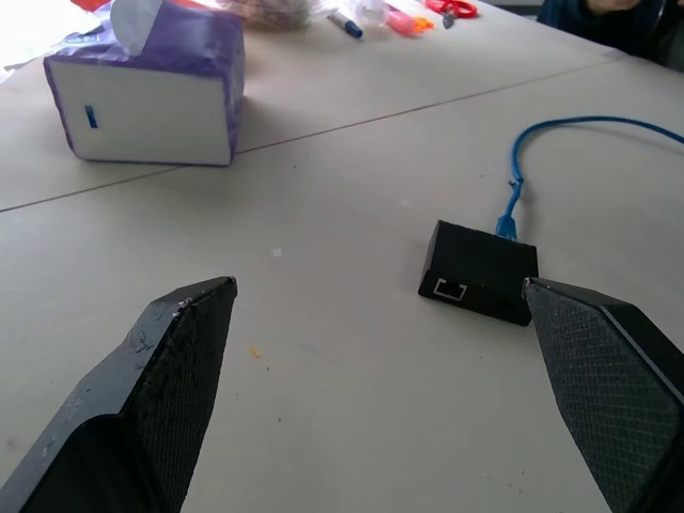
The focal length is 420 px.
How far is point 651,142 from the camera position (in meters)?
0.39

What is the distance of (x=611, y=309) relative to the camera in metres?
0.07

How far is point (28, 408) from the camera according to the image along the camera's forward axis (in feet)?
0.50

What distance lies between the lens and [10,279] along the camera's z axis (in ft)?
0.63

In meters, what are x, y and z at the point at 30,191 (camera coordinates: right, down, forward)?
(-0.178, -0.038, 0.238)

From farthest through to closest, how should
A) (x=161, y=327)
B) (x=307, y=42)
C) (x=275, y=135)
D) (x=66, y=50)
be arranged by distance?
(x=307, y=42) > (x=275, y=135) > (x=66, y=50) > (x=161, y=327)

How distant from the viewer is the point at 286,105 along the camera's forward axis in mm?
350

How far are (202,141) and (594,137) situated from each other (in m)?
0.35

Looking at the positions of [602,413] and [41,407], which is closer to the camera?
[602,413]

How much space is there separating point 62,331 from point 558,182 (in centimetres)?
32.7

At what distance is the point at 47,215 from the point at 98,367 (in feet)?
0.68

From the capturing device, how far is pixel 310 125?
33.0 centimetres

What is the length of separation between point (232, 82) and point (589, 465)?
254 mm

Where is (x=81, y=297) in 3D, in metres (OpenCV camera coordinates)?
(-0.119, 0.018, 0.190)

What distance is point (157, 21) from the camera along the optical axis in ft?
0.82

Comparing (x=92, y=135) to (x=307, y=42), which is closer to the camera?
(x=92, y=135)

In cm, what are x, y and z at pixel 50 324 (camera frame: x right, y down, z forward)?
(-12.5, 2.8, 17.9)

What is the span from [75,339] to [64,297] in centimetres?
2.5

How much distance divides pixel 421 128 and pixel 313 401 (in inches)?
10.33

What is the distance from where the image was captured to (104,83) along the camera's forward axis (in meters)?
0.23

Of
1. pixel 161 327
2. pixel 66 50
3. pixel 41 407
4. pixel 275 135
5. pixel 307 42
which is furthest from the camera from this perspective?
pixel 307 42

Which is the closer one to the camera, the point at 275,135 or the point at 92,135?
the point at 92,135

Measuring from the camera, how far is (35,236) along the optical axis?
8.39 inches
